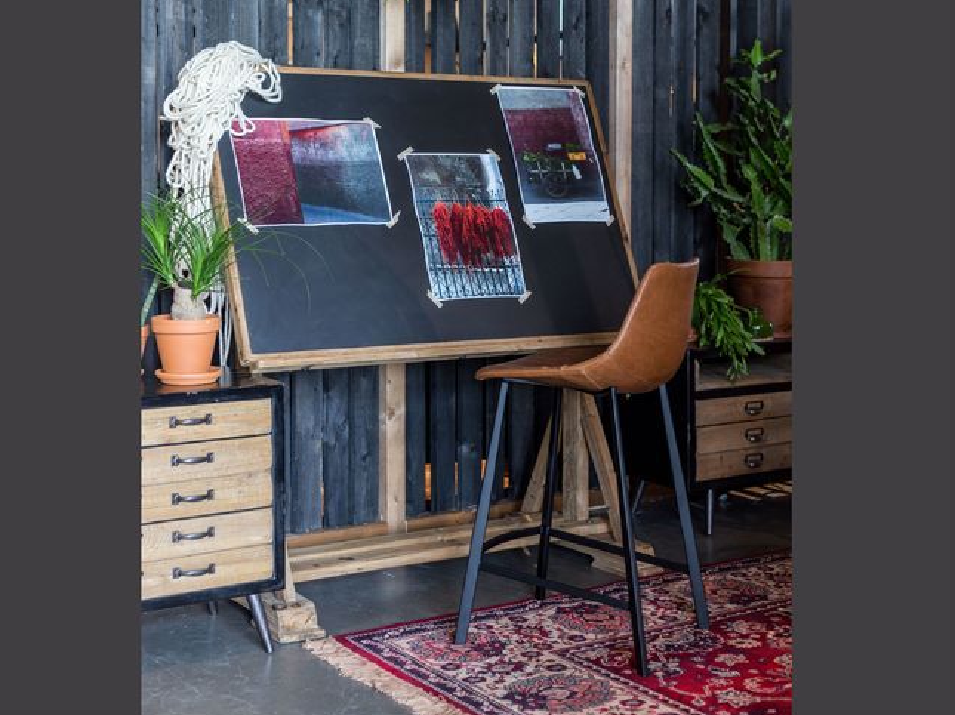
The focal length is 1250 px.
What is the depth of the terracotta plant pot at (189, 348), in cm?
349.6
